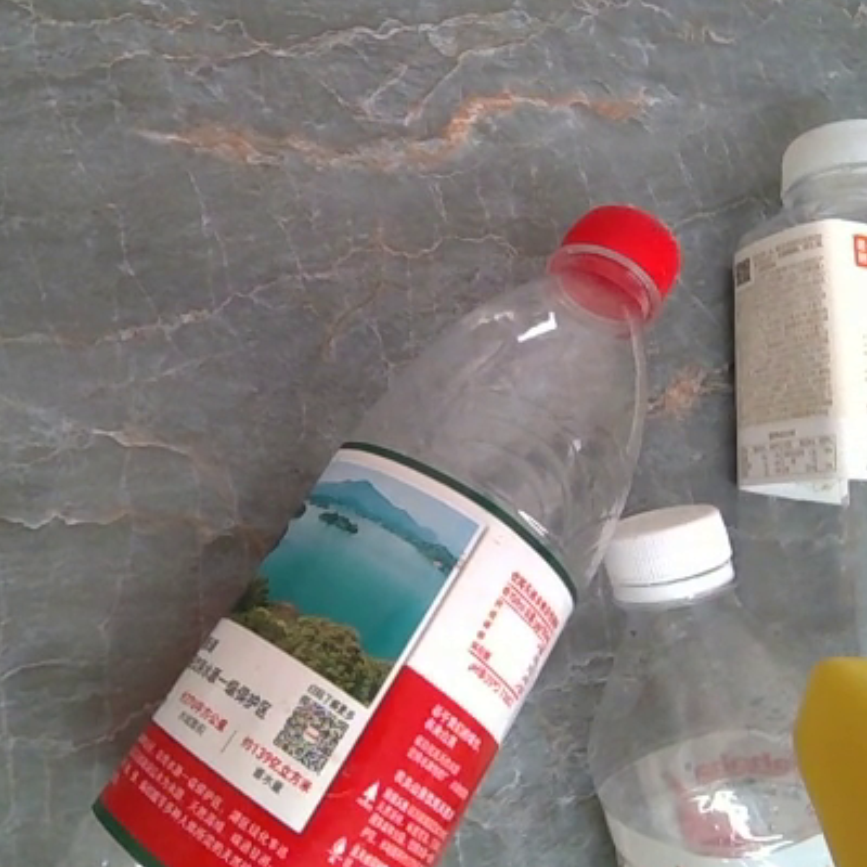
### To bring the white cap at column 668, row 553 into line with the stationary gripper, toward which side of the picture should it be moved?
Left.

### In the camera view, which way is the red-and-white label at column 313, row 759 from the white cap at column 668, row 553: left or right?
Left.

### Direction in the image for moving the white cap at column 668, row 553 to the red-and-white label? Answer up or down.
Down.

### Would the fingertips end up short of the red-and-white label if the gripper moved forward exactly 8 cm? (Y/N)
N.

